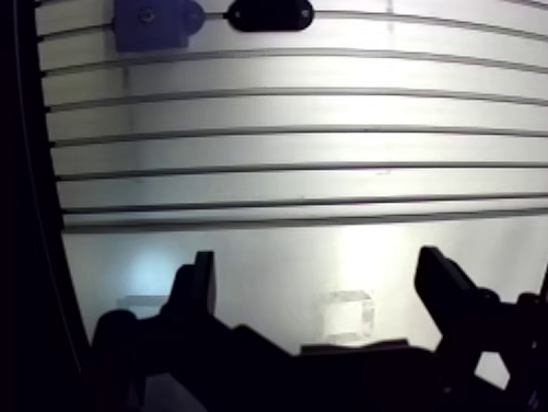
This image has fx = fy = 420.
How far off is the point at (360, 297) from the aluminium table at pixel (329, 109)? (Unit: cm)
28.4 centimetres.
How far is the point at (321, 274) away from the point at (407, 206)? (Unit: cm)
15.9 centimetres.
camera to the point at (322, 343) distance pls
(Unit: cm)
64.8 centimetres.
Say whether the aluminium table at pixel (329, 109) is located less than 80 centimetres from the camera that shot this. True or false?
True.
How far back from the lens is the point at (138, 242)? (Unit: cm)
56.8 centimetres.
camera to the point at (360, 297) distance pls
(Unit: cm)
61.9 centimetres.
